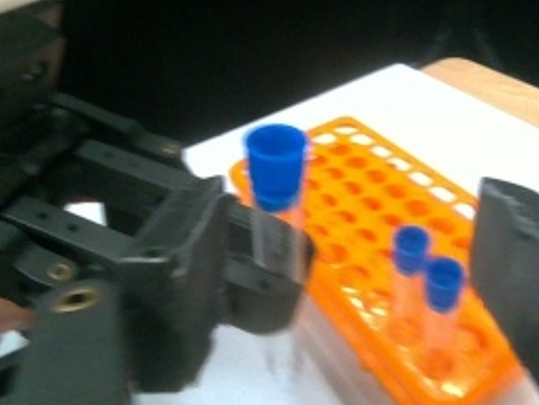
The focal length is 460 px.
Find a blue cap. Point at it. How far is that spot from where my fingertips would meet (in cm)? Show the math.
Where the fingertips would meet: pixel (340, 213), depth ~ 11.2 cm
Blue cap: pixel (444, 267), depth ~ 18.3 cm
Ahead = object depth - fingertip depth = 18.3 - 11.2 = 7.1 cm
Right of the fingertips ~ 4.7 cm
Down from the fingertips ~ 2.5 cm
Straight-line distance = sqrt(ahead**2 + right**2 + down**2) = sqrt(7.1**2 + 4.7**2 + 2.5**2) = 8.9 cm
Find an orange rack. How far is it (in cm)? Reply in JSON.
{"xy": [376, 192], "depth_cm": 32.8}
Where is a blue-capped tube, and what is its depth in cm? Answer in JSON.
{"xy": [271, 246], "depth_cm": 14.3}
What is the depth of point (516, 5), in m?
1.441
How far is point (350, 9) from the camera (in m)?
1.299
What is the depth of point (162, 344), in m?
0.076
